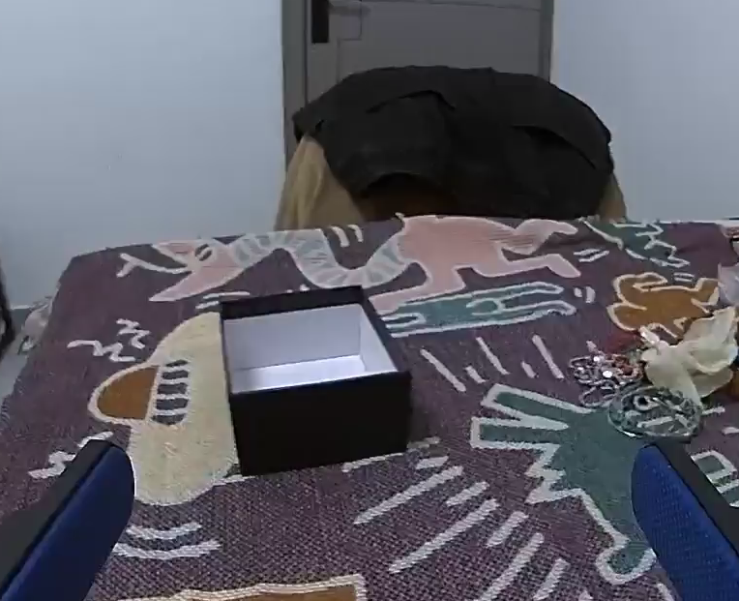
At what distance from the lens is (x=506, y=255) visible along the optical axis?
0.63m

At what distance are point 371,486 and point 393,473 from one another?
0.66 inches

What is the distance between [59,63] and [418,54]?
1115mm

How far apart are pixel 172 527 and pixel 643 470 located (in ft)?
0.88

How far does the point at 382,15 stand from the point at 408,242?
1321mm

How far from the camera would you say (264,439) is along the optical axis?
32.7cm

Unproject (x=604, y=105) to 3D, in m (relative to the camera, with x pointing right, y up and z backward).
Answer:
(0.686, 0.565, -1.580)

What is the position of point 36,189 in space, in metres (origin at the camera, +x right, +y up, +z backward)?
(-1.061, 0.341, -1.659)

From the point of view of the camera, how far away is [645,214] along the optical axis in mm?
1470

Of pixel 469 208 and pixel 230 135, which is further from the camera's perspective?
pixel 230 135

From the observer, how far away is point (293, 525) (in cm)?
30.4

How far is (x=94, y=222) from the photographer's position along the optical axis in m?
1.76

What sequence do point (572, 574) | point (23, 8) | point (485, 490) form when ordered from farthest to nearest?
point (23, 8) → point (485, 490) → point (572, 574)

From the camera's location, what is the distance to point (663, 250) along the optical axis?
2.101 feet

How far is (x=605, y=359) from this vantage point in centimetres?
43.8

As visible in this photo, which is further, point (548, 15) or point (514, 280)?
point (548, 15)

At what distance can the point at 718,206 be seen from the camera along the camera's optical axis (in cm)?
118.2

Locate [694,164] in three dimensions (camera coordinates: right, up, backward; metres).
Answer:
(0.776, 0.318, -1.248)

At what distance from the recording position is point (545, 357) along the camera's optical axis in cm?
45.4

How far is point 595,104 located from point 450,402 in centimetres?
151.4

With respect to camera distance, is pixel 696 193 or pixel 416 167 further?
pixel 696 193

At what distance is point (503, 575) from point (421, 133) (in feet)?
2.15

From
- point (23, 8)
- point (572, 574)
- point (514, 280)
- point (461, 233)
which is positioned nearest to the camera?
point (572, 574)
